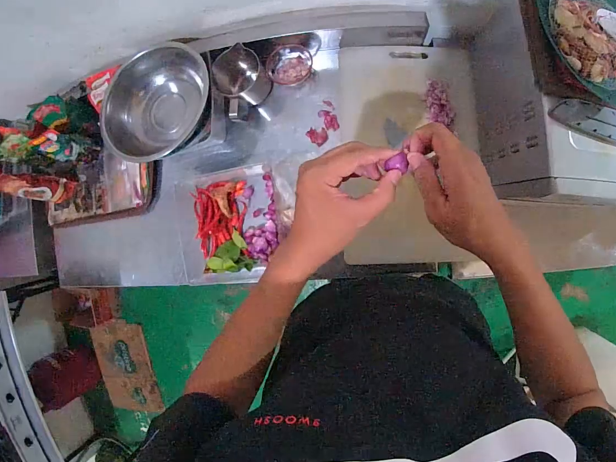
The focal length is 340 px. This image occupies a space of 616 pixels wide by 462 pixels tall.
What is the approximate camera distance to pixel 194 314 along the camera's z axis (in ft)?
5.07

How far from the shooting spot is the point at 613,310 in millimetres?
1265

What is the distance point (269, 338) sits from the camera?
0.38m

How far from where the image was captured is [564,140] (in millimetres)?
333

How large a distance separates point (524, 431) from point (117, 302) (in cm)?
180.4

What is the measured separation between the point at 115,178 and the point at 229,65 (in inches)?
14.47

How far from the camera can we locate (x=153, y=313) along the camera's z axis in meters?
1.55

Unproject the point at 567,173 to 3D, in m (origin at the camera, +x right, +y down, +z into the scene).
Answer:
(0.326, -0.081, 0.339)

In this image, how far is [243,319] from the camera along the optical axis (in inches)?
14.53

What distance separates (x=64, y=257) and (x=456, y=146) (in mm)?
945

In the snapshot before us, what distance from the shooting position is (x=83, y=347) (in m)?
1.56

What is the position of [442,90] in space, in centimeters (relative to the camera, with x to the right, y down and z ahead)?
(25.2, -27.8, 58.6)

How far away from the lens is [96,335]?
5.082ft

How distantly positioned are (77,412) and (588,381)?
2372 millimetres

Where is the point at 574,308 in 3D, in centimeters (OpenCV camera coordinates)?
(136.5, 38.4, 133.3)

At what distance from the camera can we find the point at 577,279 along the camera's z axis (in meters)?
1.33
